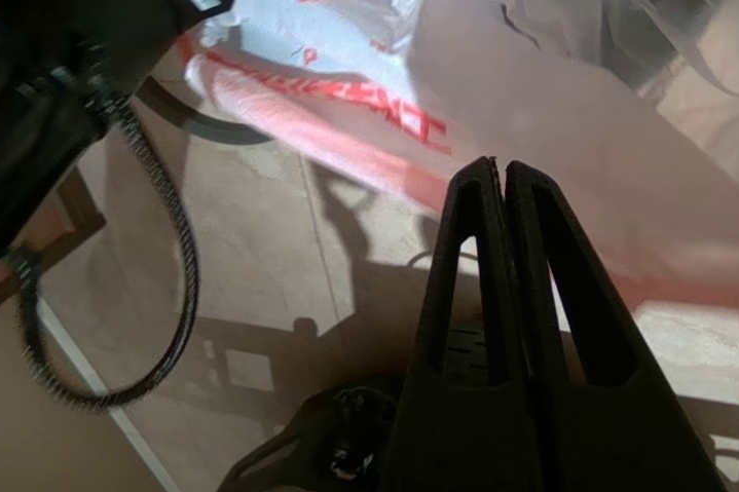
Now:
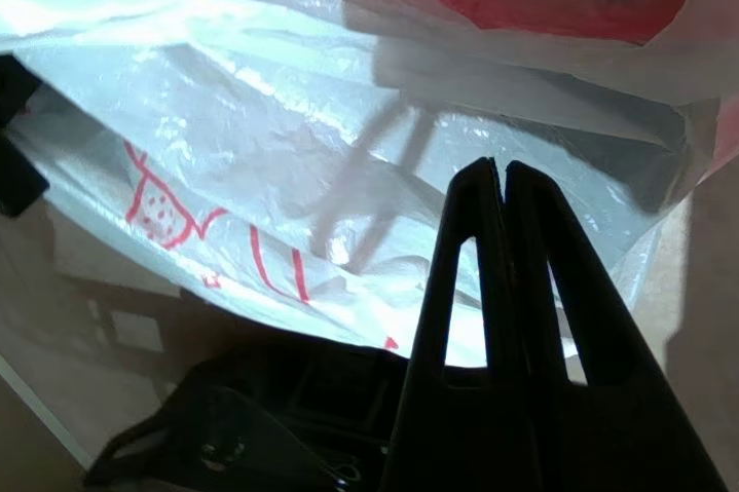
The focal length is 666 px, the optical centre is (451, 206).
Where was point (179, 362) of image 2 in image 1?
[288, 401]
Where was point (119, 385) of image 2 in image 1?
[229, 430]
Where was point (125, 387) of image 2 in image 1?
[235, 432]
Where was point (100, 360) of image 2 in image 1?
[212, 403]
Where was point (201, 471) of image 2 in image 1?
[333, 480]
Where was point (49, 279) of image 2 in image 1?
[169, 320]
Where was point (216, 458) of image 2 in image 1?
[346, 467]
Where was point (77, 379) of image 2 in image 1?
[189, 426]
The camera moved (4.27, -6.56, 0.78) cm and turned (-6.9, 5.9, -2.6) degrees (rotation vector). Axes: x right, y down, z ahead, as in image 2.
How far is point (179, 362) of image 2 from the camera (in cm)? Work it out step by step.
Same point in image 1: (288, 401)
Lens distortion: small
Corrected for the turn = (288, 401) rotated by (6.9, -5.9, 2.6) degrees = (212, 312)
Shift in y = 312 - 362 = -50 px
Pixels from centre = 312 - 206 = 106 px
Depth = (focal length * move down - pixels from centre * move ahead) / shift = (666 * (-6.56) - 106 * 0.78) / (-50) = (-4368.96 - 82.68) / (-50) = -4451.64 / (-50) = 89.0 cm
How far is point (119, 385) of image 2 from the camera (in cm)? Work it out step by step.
Same point in image 1: (229, 430)
Lens distortion: small
Corrected for the turn = (229, 430) rotated by (6.9, -5.9, 2.6) degrees = (150, 339)
Shift in y = 339 - 385 = -46 px
Pixels from centre = 339 - 206 = 133 px
Depth = (focal length * move down - pixels from centre * move ahead) / shift = (666 * (-6.56) - 133 * 0.78) / (-46) = (-4368.96 - 103.74) / (-46) = -4472.7 / (-46) = 97.2 cm
